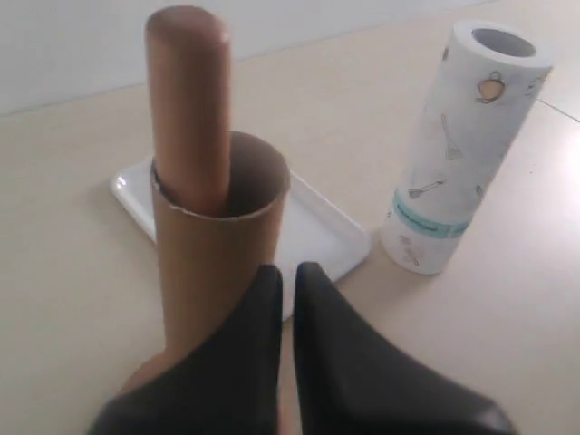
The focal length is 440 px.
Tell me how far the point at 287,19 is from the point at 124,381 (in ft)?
2.074

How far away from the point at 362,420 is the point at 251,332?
0.034 metres

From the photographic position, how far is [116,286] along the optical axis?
0.421 metres

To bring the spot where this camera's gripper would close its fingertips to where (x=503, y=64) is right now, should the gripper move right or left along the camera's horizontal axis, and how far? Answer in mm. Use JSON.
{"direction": "right", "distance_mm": 154}

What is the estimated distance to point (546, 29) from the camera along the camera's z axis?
1.112m

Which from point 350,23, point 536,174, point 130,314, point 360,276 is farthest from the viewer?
point 350,23

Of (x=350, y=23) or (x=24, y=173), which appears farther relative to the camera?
(x=350, y=23)

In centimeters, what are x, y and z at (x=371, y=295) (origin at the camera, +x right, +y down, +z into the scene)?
(8.4, 10.0, 45.4)

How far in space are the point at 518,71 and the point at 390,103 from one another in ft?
1.375

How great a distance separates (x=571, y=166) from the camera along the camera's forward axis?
2.234 feet

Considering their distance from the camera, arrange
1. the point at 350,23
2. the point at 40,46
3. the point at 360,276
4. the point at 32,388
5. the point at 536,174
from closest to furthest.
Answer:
the point at 32,388
the point at 360,276
the point at 40,46
the point at 536,174
the point at 350,23

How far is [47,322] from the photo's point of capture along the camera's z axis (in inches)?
15.21

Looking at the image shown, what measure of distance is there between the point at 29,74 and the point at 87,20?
0.099 m

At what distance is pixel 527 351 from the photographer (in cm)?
43.2

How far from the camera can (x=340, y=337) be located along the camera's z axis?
79 millimetres

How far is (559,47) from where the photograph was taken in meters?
1.038

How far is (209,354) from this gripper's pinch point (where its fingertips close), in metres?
0.049

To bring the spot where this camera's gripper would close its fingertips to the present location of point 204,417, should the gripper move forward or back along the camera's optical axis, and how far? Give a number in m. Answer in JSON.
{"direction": "back", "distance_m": 0.068}

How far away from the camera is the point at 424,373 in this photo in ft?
0.220

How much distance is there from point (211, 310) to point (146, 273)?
0.920ft

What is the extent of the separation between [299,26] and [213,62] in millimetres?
730

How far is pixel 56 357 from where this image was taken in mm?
365

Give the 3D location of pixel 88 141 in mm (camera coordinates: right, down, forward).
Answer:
(-252, -70, 566)

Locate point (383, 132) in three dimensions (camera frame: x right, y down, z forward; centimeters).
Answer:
(14.4, -9.8, 67.5)

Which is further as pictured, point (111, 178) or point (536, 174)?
point (536, 174)

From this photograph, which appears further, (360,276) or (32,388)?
(360,276)

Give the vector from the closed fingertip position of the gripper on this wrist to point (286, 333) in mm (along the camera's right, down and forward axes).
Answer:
(-3, 93, 293)
